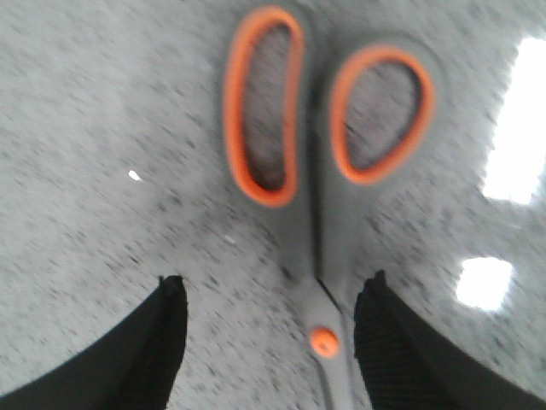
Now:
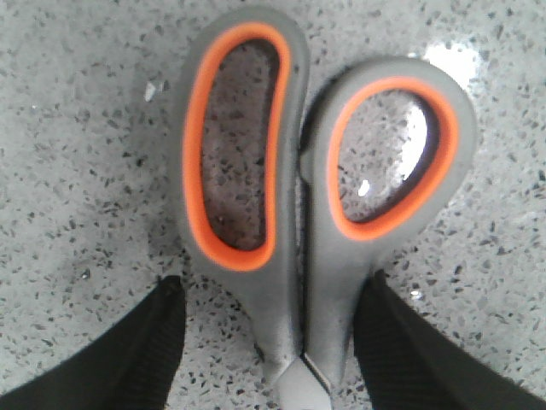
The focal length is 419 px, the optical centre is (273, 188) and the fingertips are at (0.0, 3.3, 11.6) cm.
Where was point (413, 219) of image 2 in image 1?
[403, 167]
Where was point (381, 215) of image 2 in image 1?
[378, 164]
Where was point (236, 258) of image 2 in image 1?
[267, 197]
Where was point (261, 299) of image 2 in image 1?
[285, 230]
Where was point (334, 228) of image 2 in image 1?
[341, 174]
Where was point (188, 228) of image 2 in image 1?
[231, 172]
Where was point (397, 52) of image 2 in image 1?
[390, 29]
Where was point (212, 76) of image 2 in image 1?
[248, 52]
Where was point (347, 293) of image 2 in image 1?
[352, 228]
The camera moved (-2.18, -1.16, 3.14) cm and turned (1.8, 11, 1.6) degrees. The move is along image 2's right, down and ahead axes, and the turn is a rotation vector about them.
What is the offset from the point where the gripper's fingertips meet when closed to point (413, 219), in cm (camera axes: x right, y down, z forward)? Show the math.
Match in image 1: (403, 167)
Lens distortion: small
Without the rotation = (403, 167) rotated by (-1.8, -11, -1.6) degrees = (318, 178)
Disparity in x = 318 − 413 = -95 px
Pixels from centre = 318 − 273 = 45 px
Depth = (focal length × move right − pixels from centre × move ahead) ÷ disparity = (419 × (-2.18) − 45 × 3.14) ÷ (-95) = (-913.42 − 141.3) ÷ (-95) = -1054.72 ÷ (-95) = 11.1 cm
Right of the camera = (x − centre x) × depth ÷ focal length = (413 − 273) × 11.1 ÷ 419 = 3.7 cm
Down from the camera = (y − centre y) × depth ÷ focal length = (219 − 188) × 11.1 ÷ 419 = 0.8 cm
From the fingertips = (right, down, depth) − fingertips = (3.7, 0.8, 11.1) − (0.0, 3.3, 11.6) = (3.7, -2.5, -0.5) cm
If I closed now, would that point be between the fingertips? no
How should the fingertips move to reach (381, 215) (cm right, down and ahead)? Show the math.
Match in image 1: (378, 164)
Lens distortion: small
Without the rotation = (378, 164) rotated by (-1.8, -11, -1.6) degrees = (295, 176)
Disparity in x = 295 − 381 = -86 px
Pixels from centre = 295 − 273 = 22 px
Depth = (focal length × move right − pixels from centre × move ahead) ÷ disparity = (419 × (-2.18) − 22 × 3.14) ÷ (-86) = (-913.42 − 69.08) ÷ (-86) = -982.5 ÷ (-86) = 11.4 cm
Right of the camera = (x − centre x) × depth ÷ focal length = (381 − 273) × 11.4 ÷ 419 = 2.9 cm
Down from the camera = (y − centre y) × depth ÷ focal length = (215 − 188) × 11.4 ÷ 419 = 0.7 cm
From the fingertips = (right, down, depth) − fingertips = (2.9, 0.7, 11.4) − (0.0, 3.3, 11.6) = (2.9, -2.6, -0.2) cm
If I closed now, would that point be between the fingertips? no
